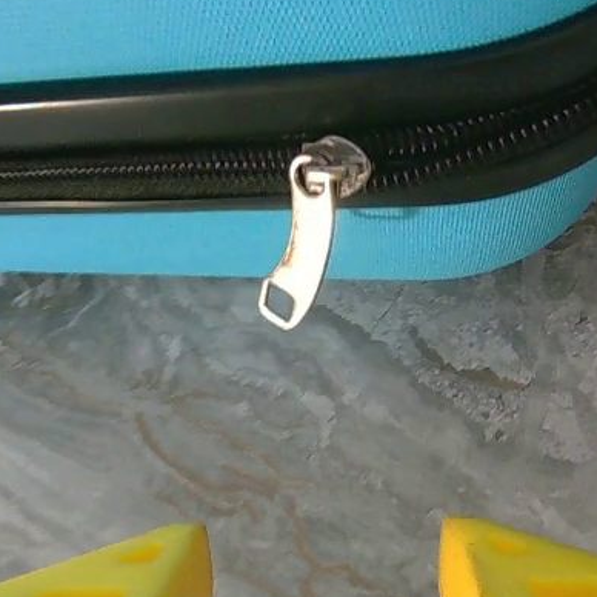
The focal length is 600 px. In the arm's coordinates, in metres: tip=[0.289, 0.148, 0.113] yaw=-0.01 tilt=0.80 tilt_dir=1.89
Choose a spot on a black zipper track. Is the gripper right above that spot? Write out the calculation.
Black zipper track: at (414, 156)
Spot straight below the gripper: (426, 531)
Gap right in the image ≈ 0.018 m
Gap up in the image ≈ 0.066 m
Image right, in the arm's axes = (cos(yaw), sin(yaw)) = (cos(-0.01), sin(-0.01)) = (1.000, -0.010)
Image up, in the arm's axes = (-sin(yaw), cos(yaw)) = (0.010, 1.000)
Move = gap right · image right + gap up · image up = 0.018 · (1.000, -0.010) + 0.066 · (0.010, 1.000) = (0.019, 0.066) m
Goal = tip + move = (0.289, 0.148) + (0.019, 0.066) = (0.308, 0.214) m
Length of the move = √(0.019² + 0.066²) = 0.069 m
Lined up (within 0.02 m)? 0.069 ≥ 0.02, so no
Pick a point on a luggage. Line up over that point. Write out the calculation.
Luggage: at (403, 117)
Spot straight below the gripper: (426, 531)
Gap right in the image ≈ 0.017 m (as if seen from straight overhead; perspective puts the point's pixel left of the landing spot)
Gap up in the image ≈ 0.071 m
Image right, in the arm's axes = (cos(yaw), sin(yaw)) = (cos(-0.01), sin(-0.01)) = (1.000, -0.010)
Image up, in the arm's axes = (-sin(yaw), cos(yaw)) = (0.010, 1.000)
Move = gap right · image right + gap up · image up = 0.017 · (1.000, -0.010) + 0.071 · (0.010, 1.000) = (0.018, 0.071) m
Goal = tip + move = (0.289, 0.148) + (0.018, 0.071) = (0.307, 0.219) m
Length of the move = √(0.018² + 0.071²) = 0.073 m
Lined up already (within 0.02 m)? 0.073 ≥ 0.02, so no
